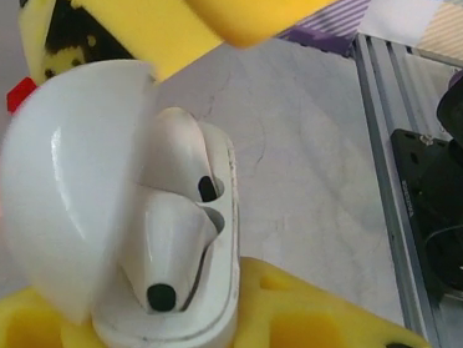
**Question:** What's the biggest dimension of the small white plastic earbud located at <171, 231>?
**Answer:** ~1.5 cm

